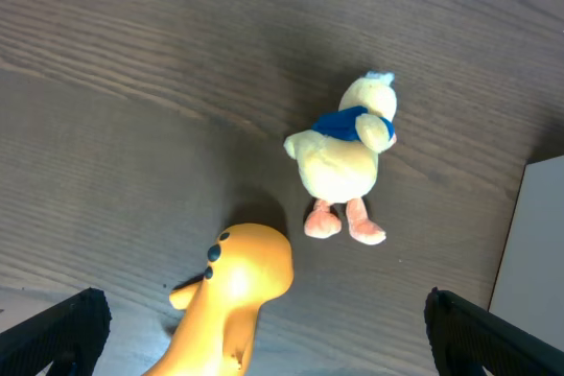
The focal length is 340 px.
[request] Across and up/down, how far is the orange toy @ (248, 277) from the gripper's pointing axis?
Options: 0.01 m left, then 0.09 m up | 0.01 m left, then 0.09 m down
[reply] 0.01 m left, then 0.09 m down
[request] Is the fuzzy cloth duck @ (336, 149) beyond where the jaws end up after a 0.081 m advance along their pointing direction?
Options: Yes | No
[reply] Yes
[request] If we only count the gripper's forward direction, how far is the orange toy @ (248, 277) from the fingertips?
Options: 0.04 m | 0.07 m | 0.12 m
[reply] 0.12 m
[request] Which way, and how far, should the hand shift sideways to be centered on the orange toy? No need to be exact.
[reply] 0.01 m left
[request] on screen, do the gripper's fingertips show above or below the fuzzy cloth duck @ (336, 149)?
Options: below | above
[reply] below
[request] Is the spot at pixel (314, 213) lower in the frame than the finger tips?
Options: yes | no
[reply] no
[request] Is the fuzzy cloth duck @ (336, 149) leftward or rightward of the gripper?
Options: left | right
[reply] right
